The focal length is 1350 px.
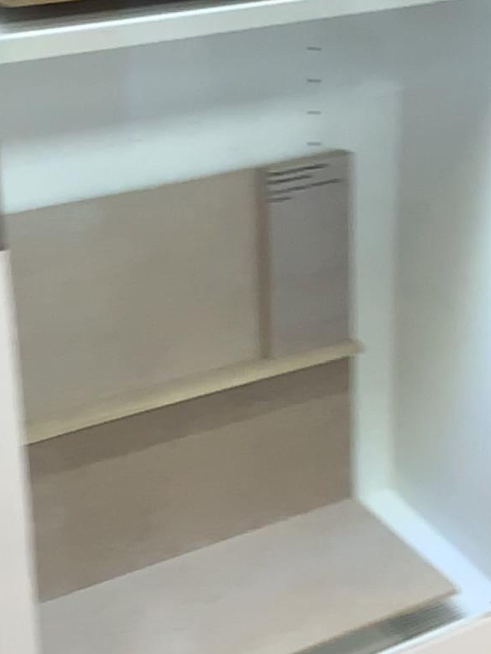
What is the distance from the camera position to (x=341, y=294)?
216cm

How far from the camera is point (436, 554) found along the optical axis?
210 cm

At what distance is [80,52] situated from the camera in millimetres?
1471

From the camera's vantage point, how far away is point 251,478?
217cm

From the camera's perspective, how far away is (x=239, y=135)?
1954mm

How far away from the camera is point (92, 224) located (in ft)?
6.19

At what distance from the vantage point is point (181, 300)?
6.57 feet

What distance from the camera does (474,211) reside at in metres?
2.00

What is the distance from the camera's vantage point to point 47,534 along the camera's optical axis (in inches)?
78.7

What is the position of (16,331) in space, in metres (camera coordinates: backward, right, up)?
(-1.89, -0.32, -0.01)
